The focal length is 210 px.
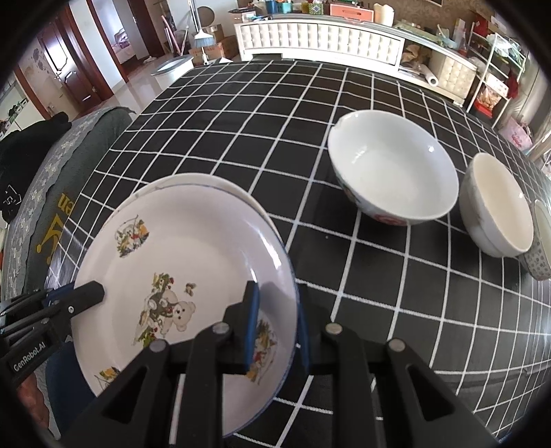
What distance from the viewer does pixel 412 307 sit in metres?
0.138

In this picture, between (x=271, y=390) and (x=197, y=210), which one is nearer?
(x=271, y=390)

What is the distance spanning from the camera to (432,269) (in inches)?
5.81

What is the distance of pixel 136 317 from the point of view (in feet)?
0.423

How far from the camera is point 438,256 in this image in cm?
15.2

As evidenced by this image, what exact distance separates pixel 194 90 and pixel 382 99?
12.82 inches

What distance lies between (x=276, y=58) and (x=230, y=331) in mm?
1766

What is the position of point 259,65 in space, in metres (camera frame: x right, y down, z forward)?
(-0.035, -0.337, 0.322)

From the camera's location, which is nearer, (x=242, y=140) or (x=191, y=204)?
(x=191, y=204)

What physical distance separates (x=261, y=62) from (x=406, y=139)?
355mm

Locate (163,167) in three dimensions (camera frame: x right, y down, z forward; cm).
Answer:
(-13.9, -8.2, 22.3)

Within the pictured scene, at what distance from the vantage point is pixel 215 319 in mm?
126

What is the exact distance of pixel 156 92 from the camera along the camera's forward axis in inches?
48.86

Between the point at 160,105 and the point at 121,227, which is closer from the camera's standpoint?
the point at 121,227

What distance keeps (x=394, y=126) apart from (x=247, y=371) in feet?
0.691

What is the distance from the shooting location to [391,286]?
14.8cm

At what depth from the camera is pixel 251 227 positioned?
12.5cm
